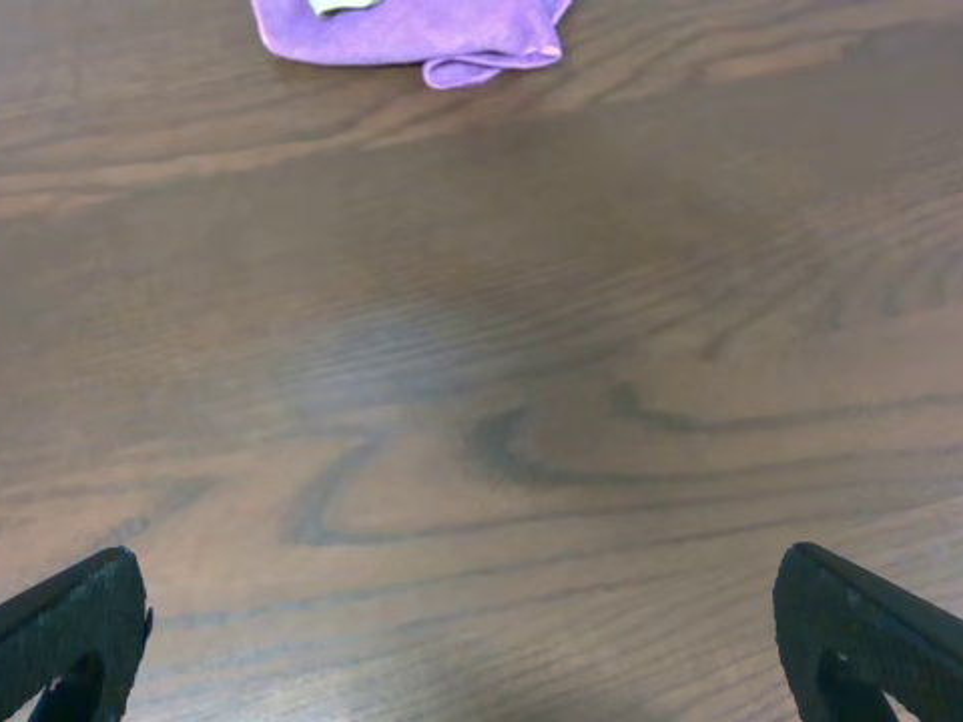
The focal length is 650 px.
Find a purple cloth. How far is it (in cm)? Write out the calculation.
Pixel: (470, 39)
Opposite edges: (265, 44), (560, 44)
Apparent size = 560 − 265 = 295 px
Actual size ≈ 18.2 cm
Depth = focal length × actual size ÷ apparent size = 650 × 18.2 ÷ 295 = 40.1 cm
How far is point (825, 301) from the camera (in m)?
0.355
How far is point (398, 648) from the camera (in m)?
0.291
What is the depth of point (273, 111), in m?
0.403
